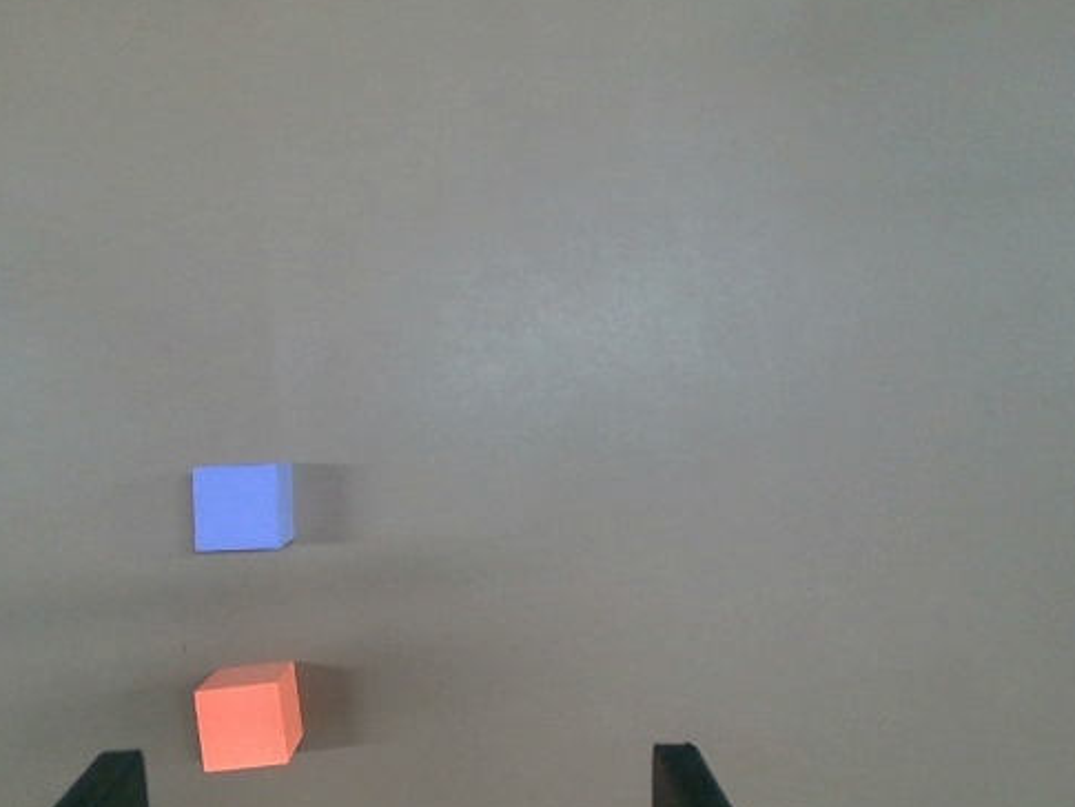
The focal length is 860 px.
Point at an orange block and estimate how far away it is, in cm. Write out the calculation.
Pixel: (247, 706)
Edges: (197, 723), (298, 710)
Apparent size = √((298 - 197)² + (723 - 710)²) = 102 px
Real size ≈ 7.3 cm
Depth = focal length · real size / apparent size = 860 · 7.3 / 102 = 61.5 cm
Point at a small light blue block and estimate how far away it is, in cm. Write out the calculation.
Pixel: (242, 502)
Edges: (193, 510), (291, 506)
Apparent size = √((291 - 193)² + (510 - 506)²) = 98 px
Real size ≈ 6.9 cm
Depth = focal length · real size / apparent size = 860 · 6.9 / 98 = 60.6 cm
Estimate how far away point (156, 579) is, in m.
0.674
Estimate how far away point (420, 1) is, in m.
0.654
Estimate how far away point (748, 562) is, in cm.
66.8
